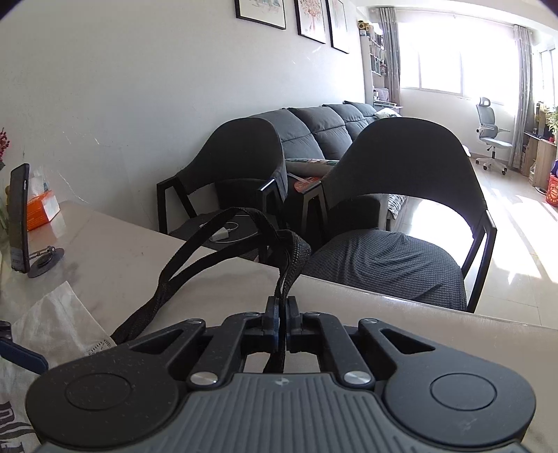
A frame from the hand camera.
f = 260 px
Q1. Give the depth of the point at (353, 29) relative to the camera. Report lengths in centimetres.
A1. Roughly 245.4 centimetres.

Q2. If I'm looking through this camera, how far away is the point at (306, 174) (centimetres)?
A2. Roughly 107.0 centimetres.

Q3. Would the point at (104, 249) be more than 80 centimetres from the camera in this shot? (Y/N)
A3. N.

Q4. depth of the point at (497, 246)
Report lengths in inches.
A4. Roughly 55.2 inches.

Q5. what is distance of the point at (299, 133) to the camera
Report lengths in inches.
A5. Roughly 59.3 inches.

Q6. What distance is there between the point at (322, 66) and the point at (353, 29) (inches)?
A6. Roughly 53.7 inches.

